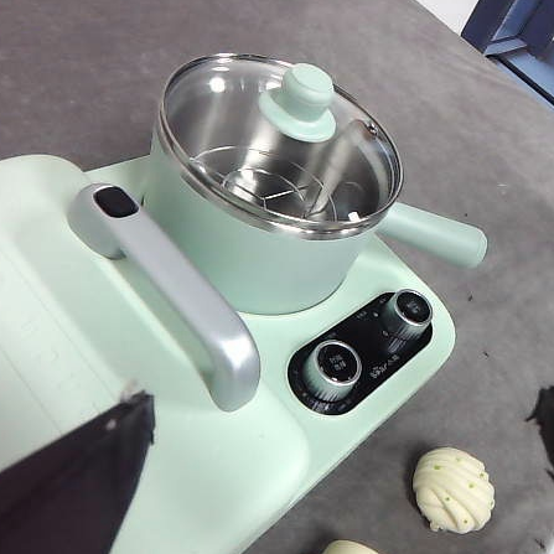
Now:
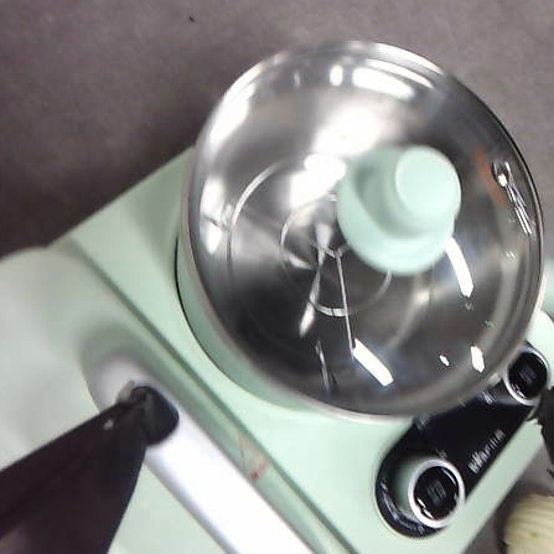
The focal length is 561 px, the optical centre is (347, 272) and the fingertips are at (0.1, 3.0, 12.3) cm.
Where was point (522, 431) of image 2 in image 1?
[414, 359]
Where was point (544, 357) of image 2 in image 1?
[427, 299]
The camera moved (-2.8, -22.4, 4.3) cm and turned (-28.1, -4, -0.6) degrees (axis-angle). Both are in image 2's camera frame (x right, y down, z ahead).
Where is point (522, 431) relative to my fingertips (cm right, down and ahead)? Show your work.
Same point in image 1: (414, 359)
Lens distortion: small
Corrected for the turn = (414, 359) rotated by (28.1, 4, 0.6) degrees = (460, 76)
Parallax in y = 76 - 431 = -355 px
Pixels from centre = 76 - 272 = -196 px
Depth = (focal length · move down - pixels from centre · move ahead) / parallax = (561 · (-22.4) - (-196) · 4.3) / (-355) = (-12566.4 - (-842.8)) / (-355) = -11723.6 / (-355) = 33.0 cm
Right of the camera = (x - centre x) · depth / focal length = (522 - 347) · 33.0 / 561 = 10.3 cm
Down from the camera = (y - centre y) · depth / focal length = (431 - 272) · 33.0 / 561 = 9.4 cm
From the fingertips = (right, down, depth) - fingertips = (10.3, 9.4, 33.0) - (0.1, 3.0, 12.3) = (10.2, 6.4, 20.7) cm
Would the fingertips close on that exact spot? no
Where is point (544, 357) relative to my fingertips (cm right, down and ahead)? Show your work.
Same point in image 1: (427, 299)
Lens distortion: small
Corrected for the turn = (427, 299) rotated by (28.1, 4, 0.6) degrees = (480, 6)
Parallax in y = 6 - 357 = -351 px
Pixels from centre = 6 - 272 = -266 px
Depth = (focal length · move down - pixels from centre · move ahead) / parallax = (561 · (-22.4) - (-266) · 4.3) / (-351) = (-12566.4 - (-1143.8)) / (-351) = -11422.6 / (-351) = 32.5 cm
Right of the camera = (x - centre x) · depth / focal length = (544 - 347) · 32.5 / 561 = 11.4 cm
Down from the camera = (y - centre y) · depth / focal length = (357 - 272) · 32.5 / 561 = 4.9 cm
From the fingertips = (right, down, depth) - fingertips = (11.4, 4.9, 32.5) - (0.1, 3.0, 12.3) = (11.3, 1.9, 20.2) cm
Would the fingertips close on that exact spot? no
